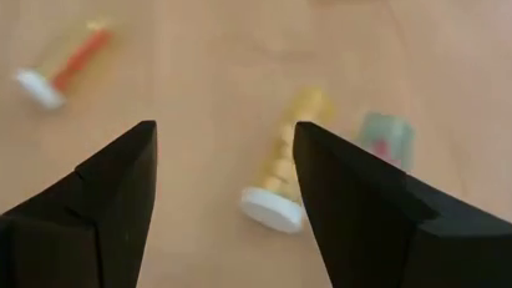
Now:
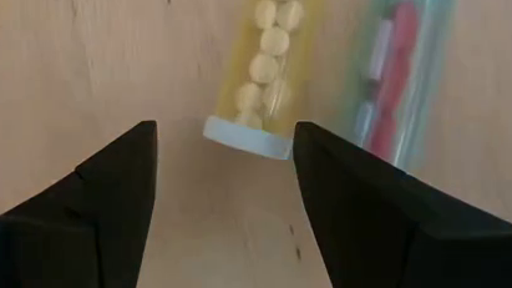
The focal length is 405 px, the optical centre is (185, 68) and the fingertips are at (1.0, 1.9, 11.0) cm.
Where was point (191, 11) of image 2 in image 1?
[237, 126]
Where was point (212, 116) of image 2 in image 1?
[248, 187]
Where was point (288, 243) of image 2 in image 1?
out of view
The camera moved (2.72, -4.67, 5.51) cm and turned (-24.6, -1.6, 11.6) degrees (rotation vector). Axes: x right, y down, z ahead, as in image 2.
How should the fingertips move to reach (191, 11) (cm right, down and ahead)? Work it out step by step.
In image 1: (237, 126)
Lens distortion: small
Corrected for the turn = (237, 126) rotated by (24.6, 1.6, -11.6) degrees = (244, -64)
Shift in y = -64 - 11 = -75 px
Pixels from centre = -64 - 68 = -132 px
Depth = (focal length · move down - pixels from centre · move ahead) / shift = (405 · (-4.67) - (-132) · 5.51) / (-75) = (-1891.35 - (-727.32)) / (-75) = -1164.03 / (-75) = 15.5 cm
Right of the camera = (x - centre x) · depth / focal length = (191 - 185) · 15.5 / 405 = 0.2 cm
Down from the camera = (y - centre y) · depth / focal length = (11 - 68) · 15.5 / 405 = -2.2 cm
Offset = (right, down, depth) - fingertips = (0.2, -2.2, 15.5) - (1.0, 1.9, 11.0) = (-0.8, -4.1, 4.5) cm
Between the fingers? no
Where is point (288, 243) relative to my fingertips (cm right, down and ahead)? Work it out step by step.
In image 1: out of view, so can't triangulate
Depth by eye ≈ 12.9 cm
Right of the camera = (x - centre x) · depth / focal length = (288 - 185) · 12.9 / 405 = 3.3 cm
Down from the camera = (y - centre y) · depth / focal length = (243 - 68) · 12.9 / 405 = 5.6 cm
Offset = (right, down, depth) - fingertips = (3.3, 5.6, 12.9) - (1.0, 1.9, 11.0) = (2.3, 3.7, 1.9) cm
Between the fingers? no
